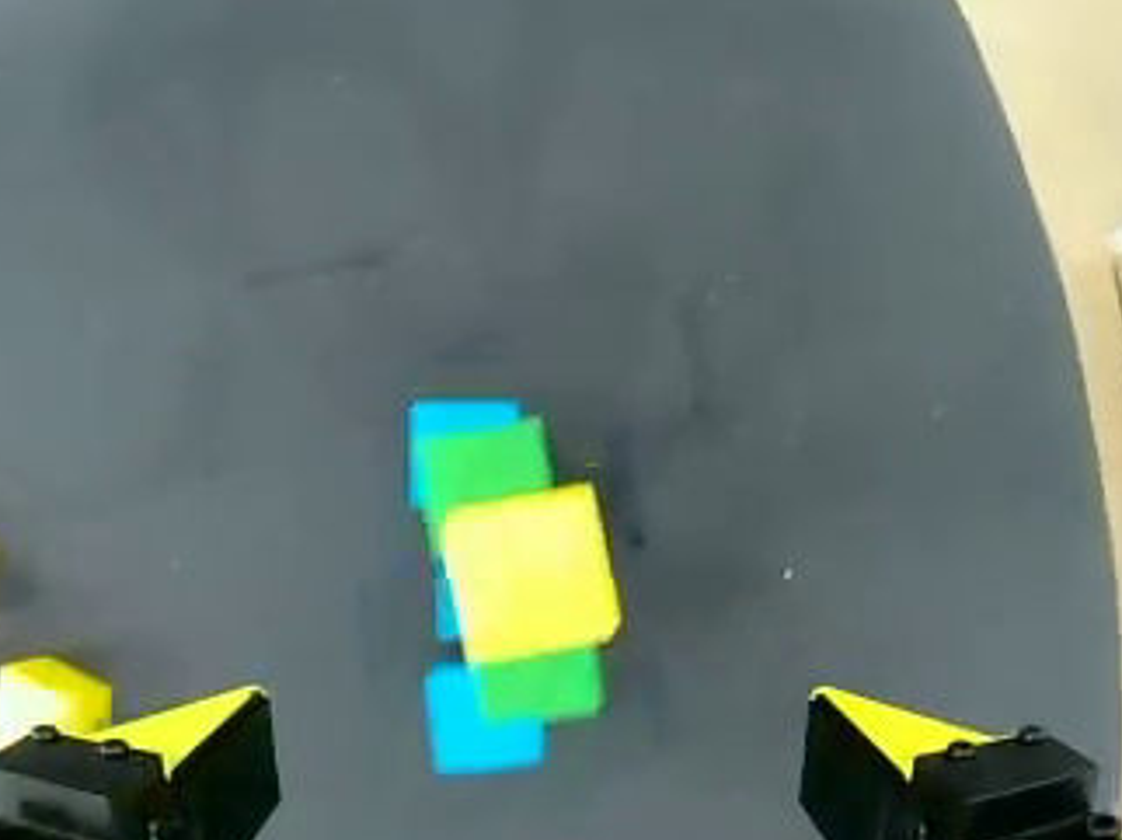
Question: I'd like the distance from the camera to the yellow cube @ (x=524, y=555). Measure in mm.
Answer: 145 millimeters.

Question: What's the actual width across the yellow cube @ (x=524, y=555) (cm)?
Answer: 3.1 centimeters.

